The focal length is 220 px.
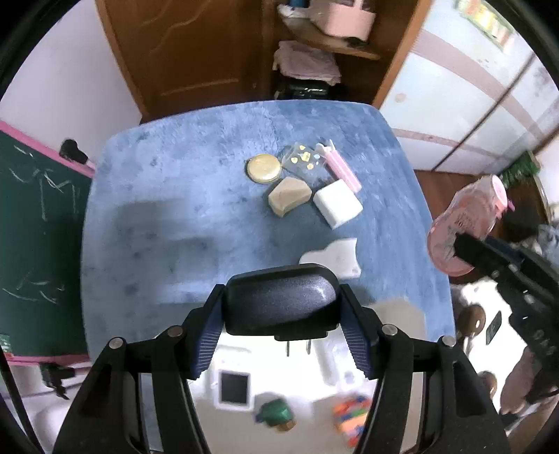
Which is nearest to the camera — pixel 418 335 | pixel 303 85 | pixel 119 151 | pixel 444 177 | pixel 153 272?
pixel 418 335

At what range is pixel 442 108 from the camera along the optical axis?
25.85 inches

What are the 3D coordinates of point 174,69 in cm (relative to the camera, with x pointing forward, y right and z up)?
(88.2, -62.8, 98.0)

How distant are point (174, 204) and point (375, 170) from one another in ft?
1.165

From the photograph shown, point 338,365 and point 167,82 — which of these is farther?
point 167,82

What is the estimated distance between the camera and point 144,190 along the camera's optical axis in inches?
12.44

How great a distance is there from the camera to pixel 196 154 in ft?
1.128

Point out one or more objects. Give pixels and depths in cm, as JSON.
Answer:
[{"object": "black plug", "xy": [280, 300], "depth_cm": 9.7}, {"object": "bench", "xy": [157, 217], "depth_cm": 30.4}]

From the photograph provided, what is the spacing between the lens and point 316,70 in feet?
2.473

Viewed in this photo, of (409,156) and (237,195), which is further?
(409,156)

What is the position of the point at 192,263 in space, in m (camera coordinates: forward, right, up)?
(0.288, -0.126, -0.042)

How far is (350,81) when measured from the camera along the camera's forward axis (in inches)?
28.94

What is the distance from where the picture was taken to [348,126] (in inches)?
15.31

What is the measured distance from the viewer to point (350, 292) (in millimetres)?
100

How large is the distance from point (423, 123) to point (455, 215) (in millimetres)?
1022

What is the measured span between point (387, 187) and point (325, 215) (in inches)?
5.75

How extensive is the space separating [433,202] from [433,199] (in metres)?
0.024

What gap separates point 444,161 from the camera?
1.116 metres
